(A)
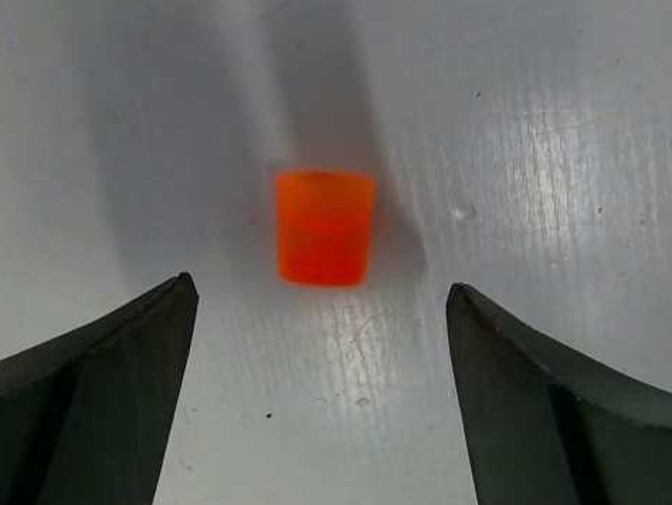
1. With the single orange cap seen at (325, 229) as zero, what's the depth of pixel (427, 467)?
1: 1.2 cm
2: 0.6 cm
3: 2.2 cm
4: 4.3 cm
4
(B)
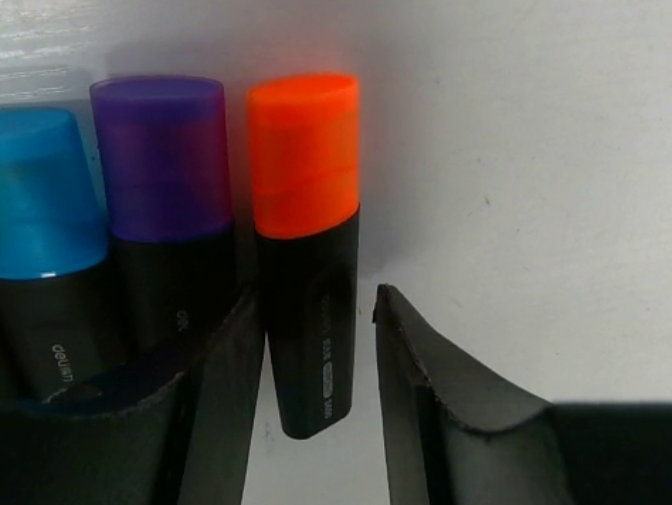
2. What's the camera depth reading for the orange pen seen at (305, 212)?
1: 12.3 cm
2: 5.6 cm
1
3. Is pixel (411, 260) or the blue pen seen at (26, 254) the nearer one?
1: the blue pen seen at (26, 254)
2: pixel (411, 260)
1
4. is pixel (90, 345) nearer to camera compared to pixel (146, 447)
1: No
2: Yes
1
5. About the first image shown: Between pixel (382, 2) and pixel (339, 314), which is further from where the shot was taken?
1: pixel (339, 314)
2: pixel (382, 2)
1
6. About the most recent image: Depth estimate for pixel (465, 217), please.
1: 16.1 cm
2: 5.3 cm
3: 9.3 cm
1
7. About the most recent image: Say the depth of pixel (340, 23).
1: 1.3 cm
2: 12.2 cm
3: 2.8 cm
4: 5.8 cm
2
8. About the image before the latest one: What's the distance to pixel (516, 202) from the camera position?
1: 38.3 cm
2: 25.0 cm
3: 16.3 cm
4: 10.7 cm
3
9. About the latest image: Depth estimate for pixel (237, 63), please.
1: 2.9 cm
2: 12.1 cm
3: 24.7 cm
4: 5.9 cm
2
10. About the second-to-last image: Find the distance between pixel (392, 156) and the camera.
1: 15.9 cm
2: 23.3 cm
1
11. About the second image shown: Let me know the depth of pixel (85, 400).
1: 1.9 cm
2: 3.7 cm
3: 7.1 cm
3
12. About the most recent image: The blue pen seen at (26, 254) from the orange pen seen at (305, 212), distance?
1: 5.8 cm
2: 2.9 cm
1
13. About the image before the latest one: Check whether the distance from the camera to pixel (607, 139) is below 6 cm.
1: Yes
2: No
2
